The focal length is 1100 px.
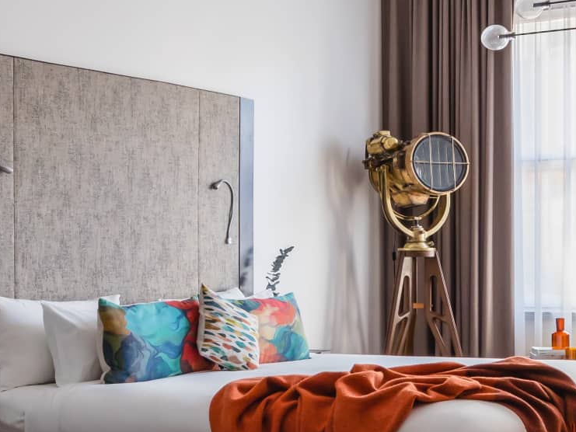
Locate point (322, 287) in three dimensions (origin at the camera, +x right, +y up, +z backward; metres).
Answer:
(0.21, -0.42, -6.48)

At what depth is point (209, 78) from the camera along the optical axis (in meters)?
5.55

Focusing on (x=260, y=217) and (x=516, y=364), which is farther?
(x=260, y=217)

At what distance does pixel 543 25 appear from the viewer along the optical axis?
675 cm

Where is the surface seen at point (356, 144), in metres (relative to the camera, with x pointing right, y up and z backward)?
(0.43, 0.44, -6.90)

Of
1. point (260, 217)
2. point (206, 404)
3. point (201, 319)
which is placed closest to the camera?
point (206, 404)

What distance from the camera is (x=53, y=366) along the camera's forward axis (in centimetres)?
414

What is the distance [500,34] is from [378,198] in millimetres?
1854

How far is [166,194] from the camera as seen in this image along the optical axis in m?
5.08

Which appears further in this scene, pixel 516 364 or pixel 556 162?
pixel 556 162

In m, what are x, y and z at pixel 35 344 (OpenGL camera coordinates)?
(-0.94, -0.48, -4.09)

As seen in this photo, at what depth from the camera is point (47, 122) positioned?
4454 millimetres

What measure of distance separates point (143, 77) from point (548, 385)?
2443mm

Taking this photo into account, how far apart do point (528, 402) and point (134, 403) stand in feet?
4.24

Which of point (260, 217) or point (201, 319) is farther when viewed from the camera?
point (260, 217)

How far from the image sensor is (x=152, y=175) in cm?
500

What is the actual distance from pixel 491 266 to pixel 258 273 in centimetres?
164

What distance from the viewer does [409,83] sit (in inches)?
281

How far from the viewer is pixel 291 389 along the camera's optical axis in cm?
341

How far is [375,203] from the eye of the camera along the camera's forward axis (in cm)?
712

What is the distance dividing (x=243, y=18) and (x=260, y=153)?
2.32ft

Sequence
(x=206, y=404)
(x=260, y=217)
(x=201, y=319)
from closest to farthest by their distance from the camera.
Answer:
1. (x=206, y=404)
2. (x=201, y=319)
3. (x=260, y=217)

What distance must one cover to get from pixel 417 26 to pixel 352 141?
0.88 metres
